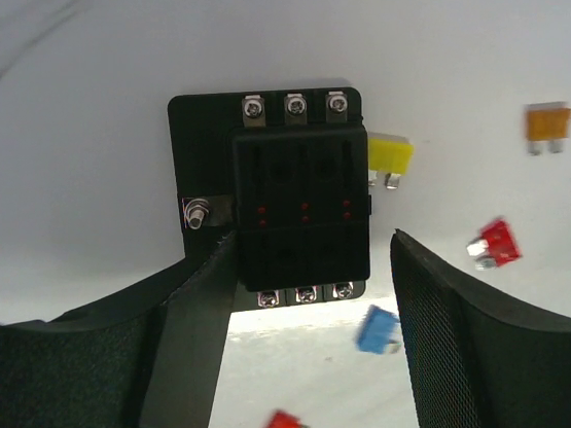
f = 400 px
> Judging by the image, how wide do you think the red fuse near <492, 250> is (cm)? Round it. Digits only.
2
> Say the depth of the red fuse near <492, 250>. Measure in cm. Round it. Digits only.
18
